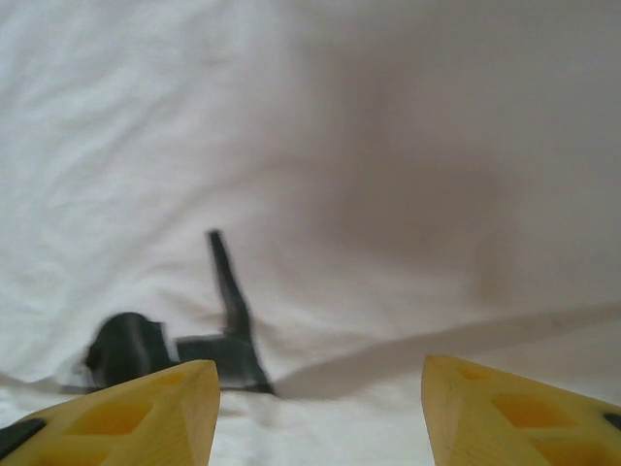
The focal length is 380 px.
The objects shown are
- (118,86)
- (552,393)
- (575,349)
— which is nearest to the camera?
(552,393)

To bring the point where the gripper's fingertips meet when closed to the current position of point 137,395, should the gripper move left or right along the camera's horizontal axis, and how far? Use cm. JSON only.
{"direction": "left", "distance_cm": 3.5}

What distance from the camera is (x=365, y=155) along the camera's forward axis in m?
0.125

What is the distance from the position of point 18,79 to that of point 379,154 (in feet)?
0.645

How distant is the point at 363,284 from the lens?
0.127 meters

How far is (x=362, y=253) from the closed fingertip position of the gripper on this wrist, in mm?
47

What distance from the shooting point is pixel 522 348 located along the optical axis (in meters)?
0.108

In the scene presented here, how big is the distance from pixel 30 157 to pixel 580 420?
242 mm

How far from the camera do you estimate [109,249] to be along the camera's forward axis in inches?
6.88

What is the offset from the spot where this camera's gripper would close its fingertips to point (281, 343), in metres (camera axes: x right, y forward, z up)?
(-0.012, 0.047, -0.004)

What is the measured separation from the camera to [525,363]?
0.108m

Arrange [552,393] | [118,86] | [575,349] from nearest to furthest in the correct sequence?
[552,393], [575,349], [118,86]

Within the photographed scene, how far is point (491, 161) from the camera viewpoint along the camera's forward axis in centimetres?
11.0

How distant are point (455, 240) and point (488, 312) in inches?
0.90

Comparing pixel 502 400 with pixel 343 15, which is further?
pixel 343 15

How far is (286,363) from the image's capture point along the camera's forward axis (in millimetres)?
139

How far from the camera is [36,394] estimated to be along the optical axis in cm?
20.0

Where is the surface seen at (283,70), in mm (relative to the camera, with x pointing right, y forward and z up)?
(-9, 135, 59)

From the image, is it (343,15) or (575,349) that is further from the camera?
(343,15)

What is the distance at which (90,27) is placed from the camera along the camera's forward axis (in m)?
0.174

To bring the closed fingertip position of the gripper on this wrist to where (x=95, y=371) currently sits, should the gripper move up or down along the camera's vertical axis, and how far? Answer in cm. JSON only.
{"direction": "down", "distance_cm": 2.9}

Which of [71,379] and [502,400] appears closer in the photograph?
[502,400]

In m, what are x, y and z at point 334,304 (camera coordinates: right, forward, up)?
(0.008, 0.131, -0.023)

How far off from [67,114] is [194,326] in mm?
121

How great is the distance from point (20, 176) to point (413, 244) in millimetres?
204

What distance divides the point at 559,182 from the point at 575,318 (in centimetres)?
3.7

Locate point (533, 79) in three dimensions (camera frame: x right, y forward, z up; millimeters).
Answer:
(61, 104, 43)
